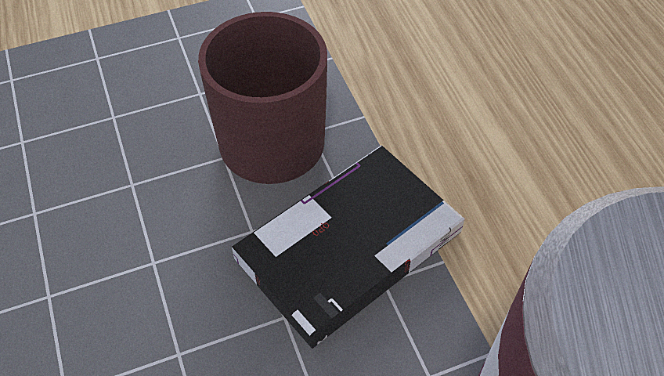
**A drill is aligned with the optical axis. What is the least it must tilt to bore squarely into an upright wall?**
55°.

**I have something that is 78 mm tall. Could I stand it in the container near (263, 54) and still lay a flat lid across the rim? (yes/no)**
No.

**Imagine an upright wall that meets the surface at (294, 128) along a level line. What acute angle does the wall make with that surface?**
1°.

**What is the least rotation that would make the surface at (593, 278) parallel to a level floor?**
0°.

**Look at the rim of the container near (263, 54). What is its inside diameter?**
43 mm.

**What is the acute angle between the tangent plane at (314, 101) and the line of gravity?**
1°.

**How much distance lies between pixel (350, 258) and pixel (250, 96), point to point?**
69 mm.

